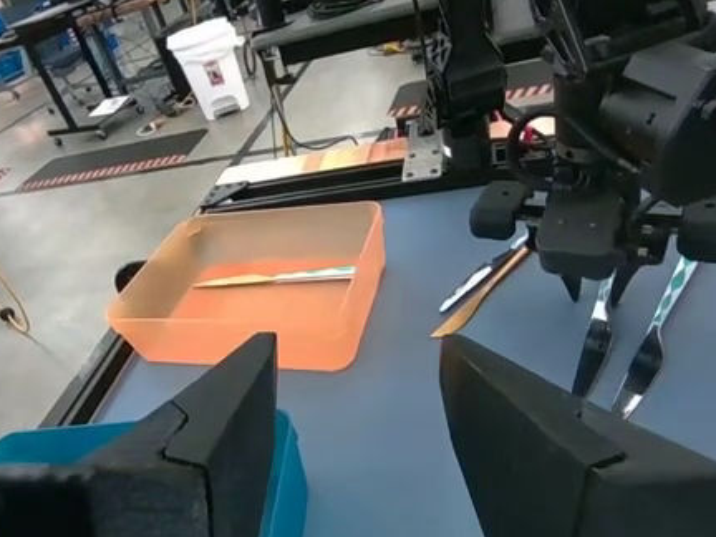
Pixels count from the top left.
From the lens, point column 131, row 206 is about 304.2 centimeters away.
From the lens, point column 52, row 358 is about 207.7 centimeters away.
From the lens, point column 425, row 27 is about 90.2 centimeters away.
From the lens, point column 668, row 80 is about 29.1 centimeters away.
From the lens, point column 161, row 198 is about 304.5 centimeters away.
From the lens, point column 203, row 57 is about 357.2 centimeters away.
